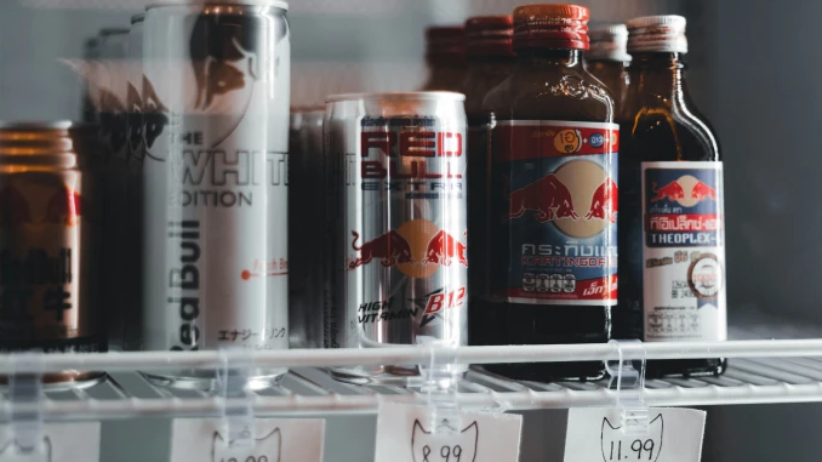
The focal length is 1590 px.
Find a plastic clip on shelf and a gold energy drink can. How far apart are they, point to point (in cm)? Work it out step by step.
Plastic clip on shelf: at (235, 395), depth ≈ 53.6 cm
Gold energy drink can: at (12, 243), depth ≈ 54.1 cm
Difference across the image ≈ 9.2 cm
Depth difference = 54.1 − 53.6 = 0.5 cm
Total distance = √(difference across the image² + depth difference²) = √(9.2² + 0.5²) = 9.2 cm
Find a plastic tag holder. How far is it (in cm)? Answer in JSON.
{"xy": [629, 385], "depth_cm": 57.0}
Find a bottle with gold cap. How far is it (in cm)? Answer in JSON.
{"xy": [551, 194], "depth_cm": 57.8}
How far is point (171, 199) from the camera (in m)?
0.555
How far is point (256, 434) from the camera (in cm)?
54.6
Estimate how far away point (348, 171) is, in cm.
57.4
